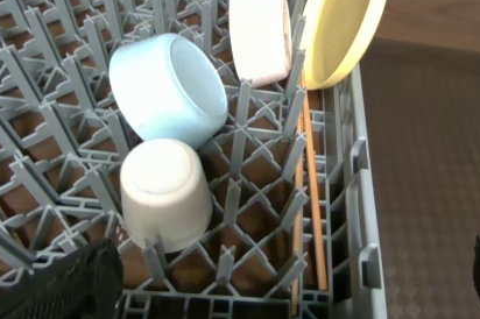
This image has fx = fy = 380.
- How far is the cup at x=166, y=82 in front of your fingers, counting only the gripper's forward direction, in mm? No need to be exact.
= 219
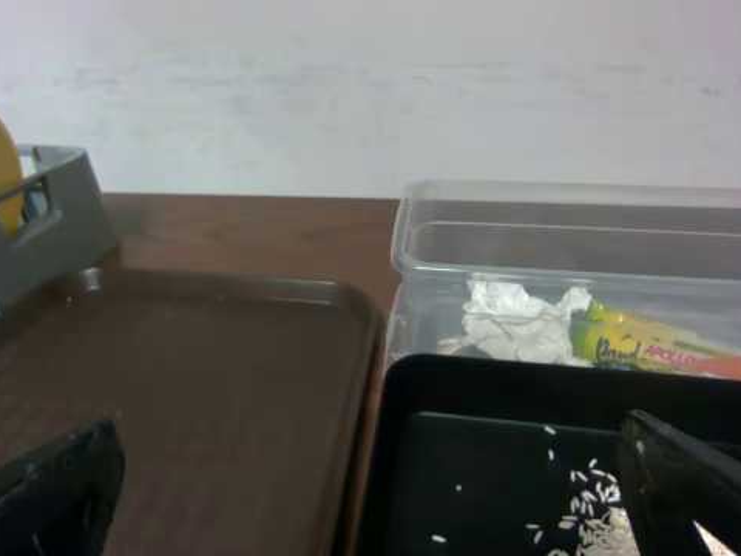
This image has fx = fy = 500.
- How far is the black tray at x=466, y=484 in front of your fingers, counting only the gripper's forward direction, in mm? No need to be exact.
= 131
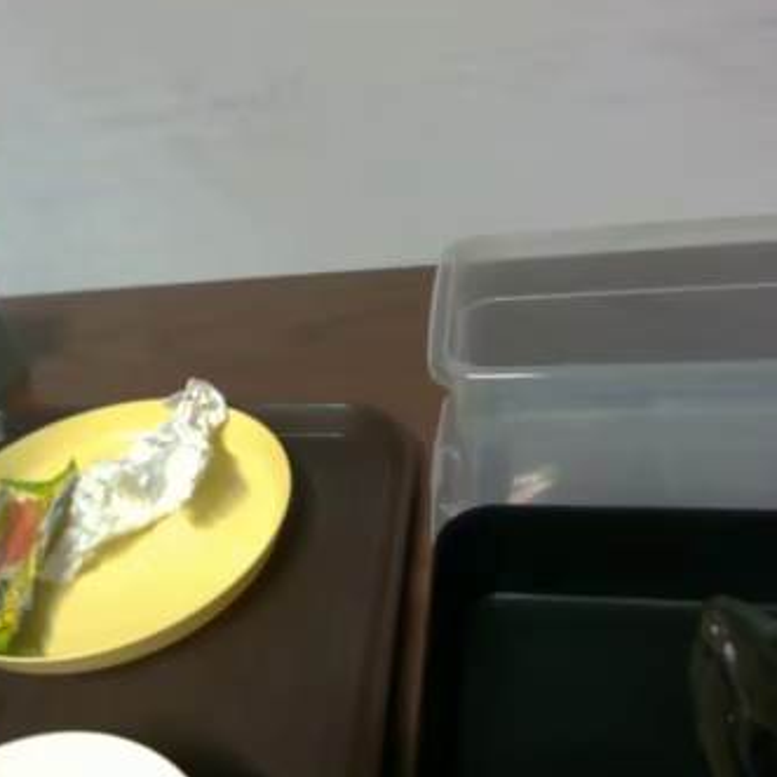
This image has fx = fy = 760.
- How far is the plate at x=76, y=773 in front of your fingers, counting only the gripper's forward direction, in mm? No need to be exact.
= 92
